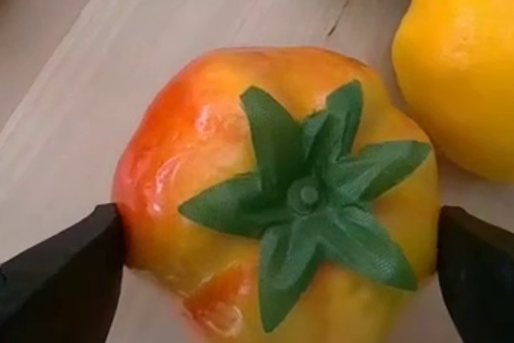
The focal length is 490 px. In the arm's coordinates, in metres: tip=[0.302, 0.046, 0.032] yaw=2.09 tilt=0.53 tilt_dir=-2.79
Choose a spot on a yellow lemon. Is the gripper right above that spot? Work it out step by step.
Yellow lemon: at (511, 80)
Spot straight below the gripper: (275, 226)
Gap right in the picture ≈ 0.062 m
Gap up in the picture ≈ 0.036 m
Picture right, in the arm's axes = (cos(yaw), sin(yaw)) = (cos(2.09), sin(2.09)) = (-0.496, 0.868)
Picture up, in the arm's axes = (-sin(yaw), cos(yaw)) = (-0.868, -0.496)
Move = gap right × picture right + gap up × picture up = 0.062 × (-0.496, 0.868) + 0.036 × (-0.868, -0.496) = (-0.062, 0.036) m
New position = tip + move = (0.302, 0.046) + (-0.062, 0.036) = (0.240, 0.082) m
Length of the move = √((-0.062)² + 0.036²) = 0.072 m
Lined up (within 0.02 m)? 0.072 ≥ 0.02, so no
